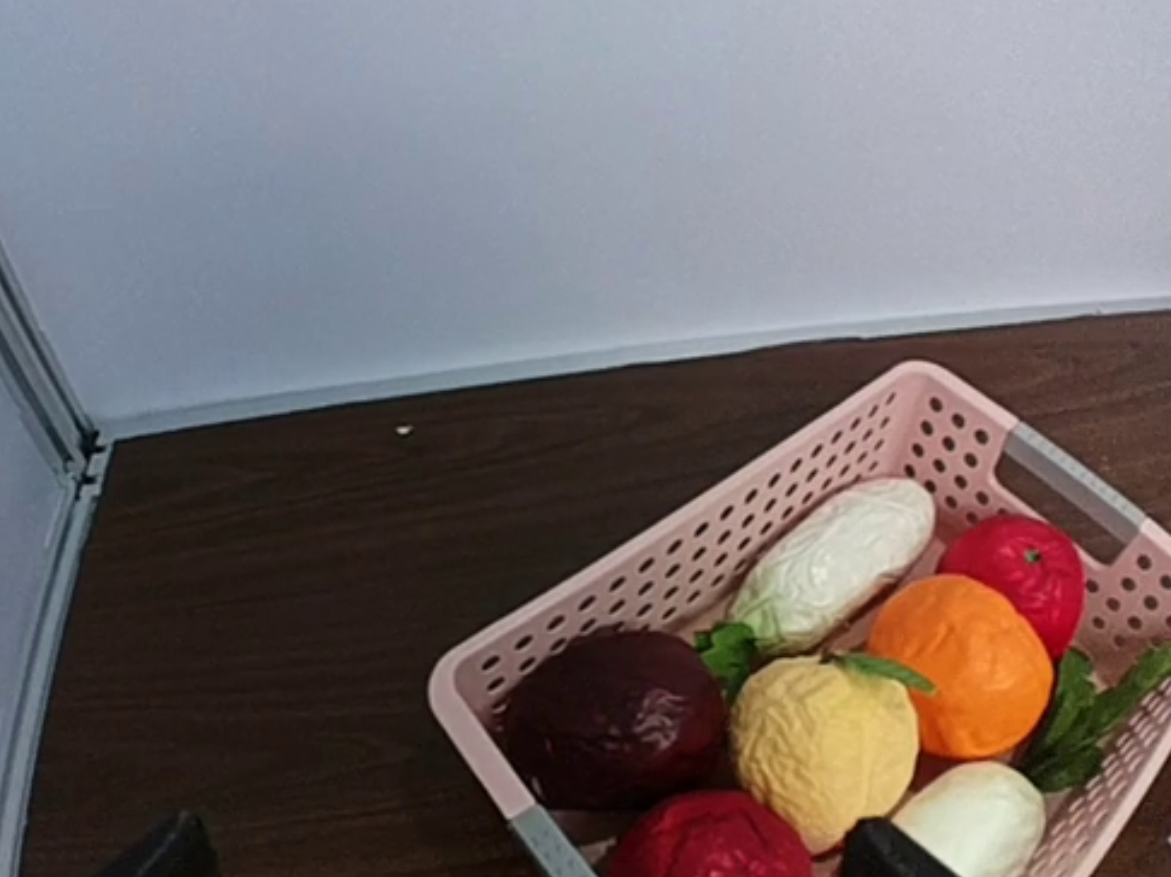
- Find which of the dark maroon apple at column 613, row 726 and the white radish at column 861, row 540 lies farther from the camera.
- The white radish.
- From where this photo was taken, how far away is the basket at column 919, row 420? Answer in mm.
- 381 mm.
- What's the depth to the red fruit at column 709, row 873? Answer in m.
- 0.230 m.
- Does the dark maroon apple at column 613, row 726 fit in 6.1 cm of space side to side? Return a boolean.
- False
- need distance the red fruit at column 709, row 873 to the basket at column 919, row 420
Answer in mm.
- 257 mm.
